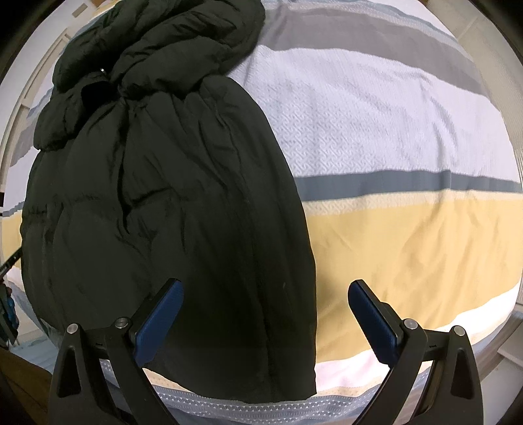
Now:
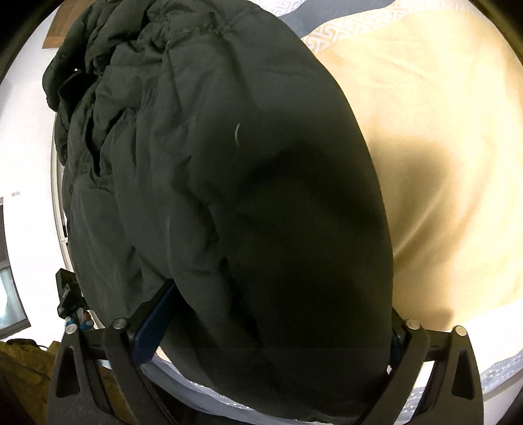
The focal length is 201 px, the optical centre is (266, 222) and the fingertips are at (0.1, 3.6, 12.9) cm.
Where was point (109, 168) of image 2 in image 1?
[141, 230]
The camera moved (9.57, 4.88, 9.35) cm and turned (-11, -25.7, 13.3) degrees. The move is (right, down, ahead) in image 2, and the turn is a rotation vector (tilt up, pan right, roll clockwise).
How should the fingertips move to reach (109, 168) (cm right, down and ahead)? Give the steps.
Same point in image 1: (141, 230)
Lens distortion: too large to triangulate
Estimated depth ≈ 13.5 cm
Right of the camera ≈ -14.1 cm
Down from the camera ≈ -4.9 cm
From the fingertips = (right, down, depth) - fingertips = (-14.1, -4.9, 13.5) - (0.1, 3.6, 12.9) = (-14.2, -8.5, 0.6) cm
Between the fingers? no
